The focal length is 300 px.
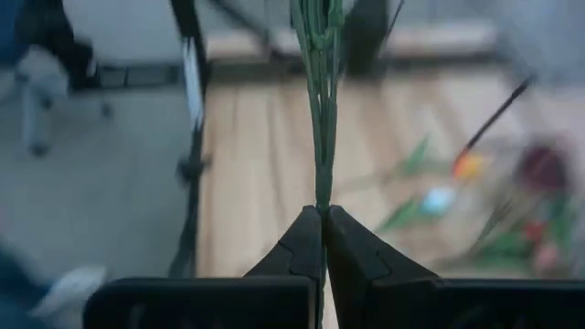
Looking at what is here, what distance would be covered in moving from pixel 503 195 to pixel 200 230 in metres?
0.535

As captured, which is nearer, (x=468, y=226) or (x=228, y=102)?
(x=468, y=226)

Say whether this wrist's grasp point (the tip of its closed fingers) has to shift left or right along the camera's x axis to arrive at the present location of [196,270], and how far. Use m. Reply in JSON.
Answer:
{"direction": "left", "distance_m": 0.154}

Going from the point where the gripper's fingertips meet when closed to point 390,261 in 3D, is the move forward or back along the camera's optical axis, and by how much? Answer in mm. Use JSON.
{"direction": "back", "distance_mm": 44}

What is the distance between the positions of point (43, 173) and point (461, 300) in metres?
1.940

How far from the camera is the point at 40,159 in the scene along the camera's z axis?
60.34 inches

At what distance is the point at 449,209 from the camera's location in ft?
1.678

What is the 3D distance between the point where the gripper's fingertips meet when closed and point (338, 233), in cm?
2.7

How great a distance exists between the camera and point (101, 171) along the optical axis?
4.945 ft

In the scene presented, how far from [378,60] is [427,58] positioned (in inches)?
4.90

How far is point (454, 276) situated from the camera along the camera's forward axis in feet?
1.470

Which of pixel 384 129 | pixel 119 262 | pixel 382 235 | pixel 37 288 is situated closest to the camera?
pixel 382 235

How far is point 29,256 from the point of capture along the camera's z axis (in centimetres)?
126.5

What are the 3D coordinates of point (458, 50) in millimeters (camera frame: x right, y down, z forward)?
(418, -292, 745)

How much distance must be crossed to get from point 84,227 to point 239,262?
4.130 feet

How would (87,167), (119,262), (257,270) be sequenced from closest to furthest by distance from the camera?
(257,270), (119,262), (87,167)

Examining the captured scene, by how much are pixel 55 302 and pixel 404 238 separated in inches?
50.88

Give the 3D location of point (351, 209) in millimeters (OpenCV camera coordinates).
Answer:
(99, 75, 507)

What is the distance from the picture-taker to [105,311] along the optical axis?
0.119 feet

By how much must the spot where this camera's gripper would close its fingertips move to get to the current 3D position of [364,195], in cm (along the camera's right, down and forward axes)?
(11.4, 3.3, 41.5)

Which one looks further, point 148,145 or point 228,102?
point 148,145

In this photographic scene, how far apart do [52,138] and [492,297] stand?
207.6 cm

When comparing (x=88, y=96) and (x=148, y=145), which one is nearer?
(x=88, y=96)

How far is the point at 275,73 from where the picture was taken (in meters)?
0.671

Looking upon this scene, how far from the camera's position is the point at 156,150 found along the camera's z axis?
1589 millimetres

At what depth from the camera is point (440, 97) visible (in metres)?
0.670

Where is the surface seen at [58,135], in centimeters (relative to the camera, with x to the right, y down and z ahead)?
(-129.3, -16.6, 161.7)
